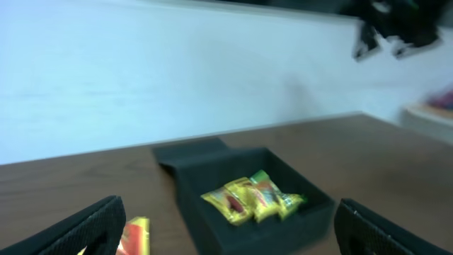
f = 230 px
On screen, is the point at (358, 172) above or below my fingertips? In the picture, the point at (358, 172) is above the fingertips.
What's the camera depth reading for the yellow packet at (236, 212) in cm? It's about 38.9 cm away.
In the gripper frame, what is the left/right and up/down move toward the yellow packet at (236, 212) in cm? Shift 1.5 cm right and 22.7 cm down.
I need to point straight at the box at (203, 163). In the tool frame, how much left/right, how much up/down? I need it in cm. The gripper should go 4.6 cm left and 17.4 cm down.
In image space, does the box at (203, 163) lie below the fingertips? No.
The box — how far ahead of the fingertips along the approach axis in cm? 28.2 cm more.
